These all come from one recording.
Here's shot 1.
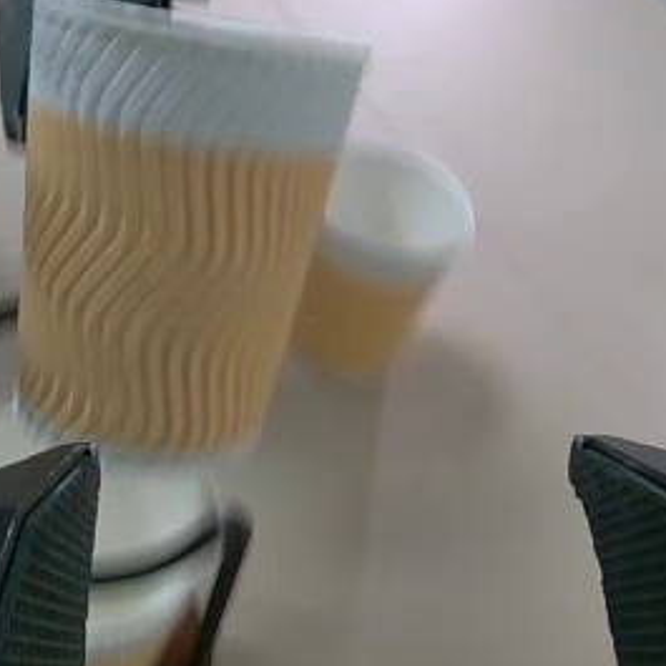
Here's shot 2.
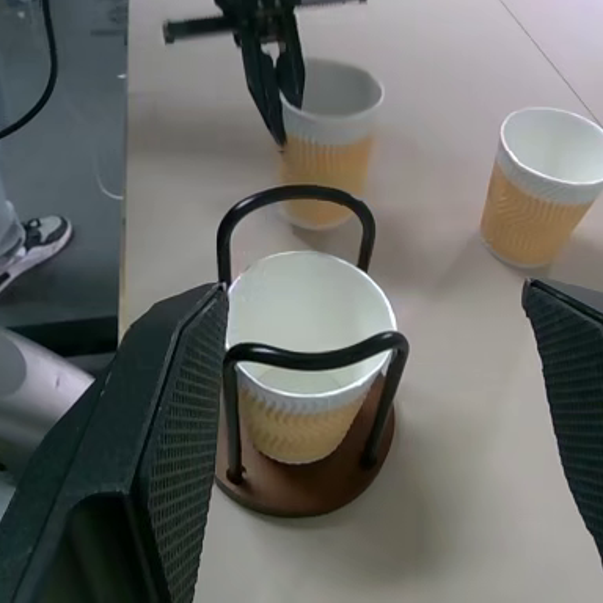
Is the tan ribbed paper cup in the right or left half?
Right
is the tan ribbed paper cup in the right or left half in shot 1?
Left
